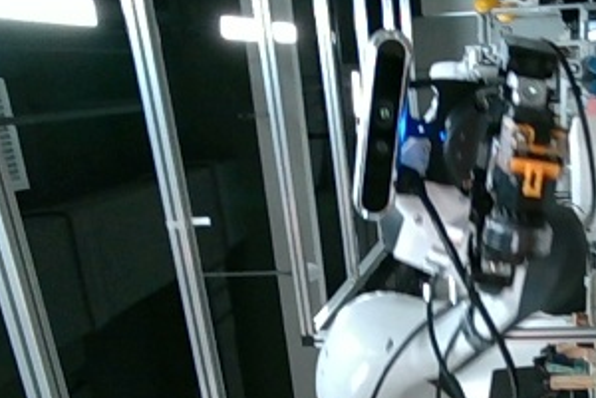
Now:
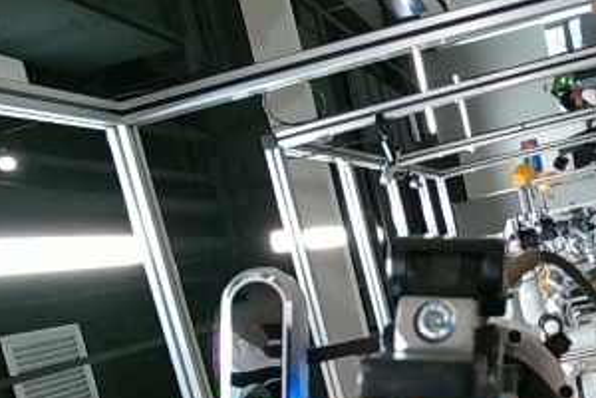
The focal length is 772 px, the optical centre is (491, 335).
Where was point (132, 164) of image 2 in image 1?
out of view
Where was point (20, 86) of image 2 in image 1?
out of view
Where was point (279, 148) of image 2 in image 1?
out of view
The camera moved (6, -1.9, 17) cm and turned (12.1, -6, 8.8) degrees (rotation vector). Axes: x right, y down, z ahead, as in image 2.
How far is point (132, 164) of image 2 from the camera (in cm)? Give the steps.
Match in image 1: out of view, so can't triangulate
Estimated depth ≈ 139.7 cm
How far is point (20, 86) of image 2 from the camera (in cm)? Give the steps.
Match in image 1: out of view, so can't triangulate
Estimated depth ≈ 115.8 cm
